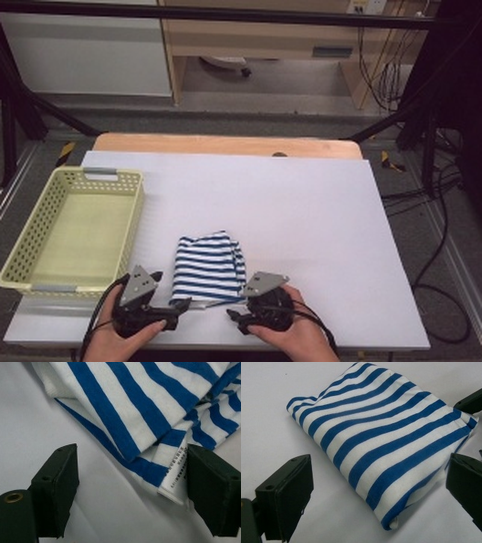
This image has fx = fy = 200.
From this vantage point, how far off is the white label at (176, 473)?
a: 8 cm b: 18 cm
Answer: a
How much distance separates the camera from the spot at (115, 391)?
a: 6 cm b: 2 cm c: 4 cm d: 10 cm
Answer: d
distance from camera to the spot at (70, 534)?
a: 5 cm b: 20 cm c: 10 cm
Answer: c
Depth to the spot at (140, 459), please.
a: 10 cm b: 17 cm c: 51 cm d: 30 cm
Answer: a
how far away is the spot at (114, 408) from the camera in this shot
a: 10 cm b: 21 cm
Answer: a
Compute the depth of the spot at (45, 442) in camera coordinates.
a: 12 cm b: 23 cm c: 6 cm
Answer: a
What's the camera's distance to the spot at (176, 370)?
a: 11 cm b: 6 cm
Answer: a
Please report the distance between the lens and the spot at (151, 422).
a: 14 cm b: 10 cm c: 7 cm d: 5 cm
Answer: b
